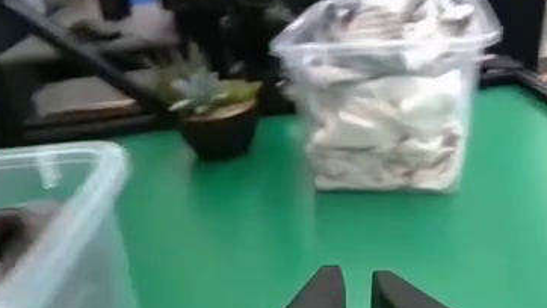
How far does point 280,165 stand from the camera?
1.863ft

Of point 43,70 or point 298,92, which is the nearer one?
point 298,92

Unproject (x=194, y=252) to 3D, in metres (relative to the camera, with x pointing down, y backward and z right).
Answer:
(0.087, -0.428, -0.069)

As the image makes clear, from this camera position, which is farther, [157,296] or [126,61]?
[126,61]

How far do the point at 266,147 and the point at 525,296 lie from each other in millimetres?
365

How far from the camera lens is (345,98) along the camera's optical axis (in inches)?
17.74

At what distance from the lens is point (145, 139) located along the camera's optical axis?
27.30 inches

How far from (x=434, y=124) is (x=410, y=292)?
39.5 centimetres

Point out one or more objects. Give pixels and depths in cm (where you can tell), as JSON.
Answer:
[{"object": "plant", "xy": [216, 103], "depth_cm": 57.2}, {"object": "clear bin", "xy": [396, 97]}]

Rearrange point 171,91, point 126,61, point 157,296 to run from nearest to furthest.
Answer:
1. point 157,296
2. point 171,91
3. point 126,61

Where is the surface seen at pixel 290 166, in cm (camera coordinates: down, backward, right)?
(1.5, -56.0, 2.1)

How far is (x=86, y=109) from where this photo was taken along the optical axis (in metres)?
0.798

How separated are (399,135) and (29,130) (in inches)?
21.33

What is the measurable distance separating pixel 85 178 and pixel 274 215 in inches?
9.23

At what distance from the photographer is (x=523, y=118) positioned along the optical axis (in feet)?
2.006

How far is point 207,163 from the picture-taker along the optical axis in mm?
595

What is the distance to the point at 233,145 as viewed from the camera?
59.1 centimetres

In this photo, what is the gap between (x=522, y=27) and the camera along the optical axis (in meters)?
2.141
